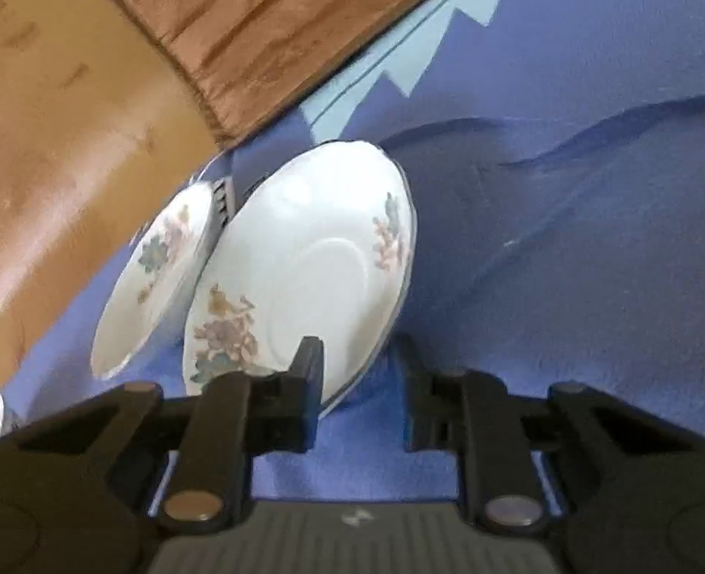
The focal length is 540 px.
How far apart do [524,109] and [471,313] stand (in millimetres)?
78

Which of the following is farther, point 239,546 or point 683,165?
point 683,165

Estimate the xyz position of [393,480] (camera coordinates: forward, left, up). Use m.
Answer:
(0.148, -0.012, -0.056)

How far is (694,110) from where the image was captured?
0.130 meters

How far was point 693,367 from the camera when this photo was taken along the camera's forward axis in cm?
10.8

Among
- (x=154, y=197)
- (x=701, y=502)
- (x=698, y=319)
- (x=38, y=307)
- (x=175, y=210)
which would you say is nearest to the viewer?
(x=701, y=502)

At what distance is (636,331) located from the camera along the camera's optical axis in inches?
4.77

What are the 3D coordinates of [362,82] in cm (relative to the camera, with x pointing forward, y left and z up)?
(26.7, -0.5, 10.5)

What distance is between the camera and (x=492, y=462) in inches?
2.70

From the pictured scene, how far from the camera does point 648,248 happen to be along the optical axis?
0.417 ft

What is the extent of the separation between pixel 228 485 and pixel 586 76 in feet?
0.563

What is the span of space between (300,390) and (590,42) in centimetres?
16.2

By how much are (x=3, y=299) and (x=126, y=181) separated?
0.199 meters

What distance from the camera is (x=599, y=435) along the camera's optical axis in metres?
0.072

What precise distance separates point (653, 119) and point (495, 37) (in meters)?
0.100

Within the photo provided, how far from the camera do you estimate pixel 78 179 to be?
410 millimetres

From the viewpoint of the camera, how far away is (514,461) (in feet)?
0.225

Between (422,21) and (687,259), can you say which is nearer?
(687,259)

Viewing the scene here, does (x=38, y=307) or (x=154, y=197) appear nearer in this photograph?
(x=154, y=197)

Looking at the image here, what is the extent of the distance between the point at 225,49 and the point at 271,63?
0.045m

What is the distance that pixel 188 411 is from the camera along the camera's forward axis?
8.5 cm

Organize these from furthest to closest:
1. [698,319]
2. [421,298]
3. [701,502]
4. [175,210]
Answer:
[175,210]
[421,298]
[698,319]
[701,502]

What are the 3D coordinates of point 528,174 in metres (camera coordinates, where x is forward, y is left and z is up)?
(0.164, -0.056, 0.035)
